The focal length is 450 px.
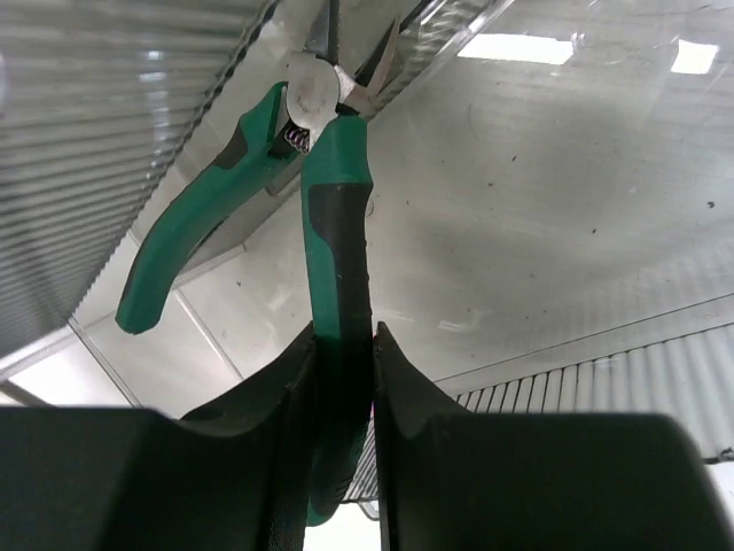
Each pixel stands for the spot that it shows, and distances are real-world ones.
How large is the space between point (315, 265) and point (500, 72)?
0.361 ft

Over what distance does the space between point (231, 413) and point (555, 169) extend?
150 millimetres

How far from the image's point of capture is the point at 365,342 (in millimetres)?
120

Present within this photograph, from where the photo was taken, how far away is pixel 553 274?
18.8cm

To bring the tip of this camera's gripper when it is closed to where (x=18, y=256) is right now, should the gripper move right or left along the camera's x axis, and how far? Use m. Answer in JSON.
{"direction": "left", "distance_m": 0.069}

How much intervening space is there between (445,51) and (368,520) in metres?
0.302

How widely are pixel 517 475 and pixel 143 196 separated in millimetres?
117

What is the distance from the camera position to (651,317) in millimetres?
177

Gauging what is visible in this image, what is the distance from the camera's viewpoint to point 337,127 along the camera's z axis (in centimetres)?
10.4

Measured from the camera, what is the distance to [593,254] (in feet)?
0.582

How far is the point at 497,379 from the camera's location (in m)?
0.222

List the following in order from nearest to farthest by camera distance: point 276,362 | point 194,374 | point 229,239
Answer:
point 276,362 < point 229,239 < point 194,374

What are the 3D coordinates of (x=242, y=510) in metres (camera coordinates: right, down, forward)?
(-0.016, 0.029, 0.057)

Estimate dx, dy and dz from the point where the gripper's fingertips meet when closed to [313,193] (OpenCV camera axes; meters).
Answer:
(-0.006, -0.038, -0.043)

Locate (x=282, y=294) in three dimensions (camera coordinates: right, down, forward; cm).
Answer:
(-5.0, 0.7, 26.8)

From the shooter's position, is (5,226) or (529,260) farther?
(529,260)

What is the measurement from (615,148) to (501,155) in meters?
0.040

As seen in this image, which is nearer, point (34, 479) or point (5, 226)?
point (34, 479)

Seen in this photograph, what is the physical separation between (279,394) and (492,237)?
0.443ft

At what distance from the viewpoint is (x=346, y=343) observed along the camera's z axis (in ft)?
0.384

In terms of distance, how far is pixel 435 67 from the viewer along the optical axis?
17.6cm

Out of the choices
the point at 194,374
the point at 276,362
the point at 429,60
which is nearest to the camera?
the point at 276,362

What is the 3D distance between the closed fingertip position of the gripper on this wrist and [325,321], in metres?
0.033

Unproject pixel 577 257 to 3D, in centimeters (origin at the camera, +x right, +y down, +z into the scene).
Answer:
(8.5, -1.0, 18.1)

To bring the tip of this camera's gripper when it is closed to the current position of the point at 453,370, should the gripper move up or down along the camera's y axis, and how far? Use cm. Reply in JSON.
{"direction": "down", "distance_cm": 2.9}

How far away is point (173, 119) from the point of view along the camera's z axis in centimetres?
9.3

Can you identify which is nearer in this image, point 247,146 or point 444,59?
point 247,146
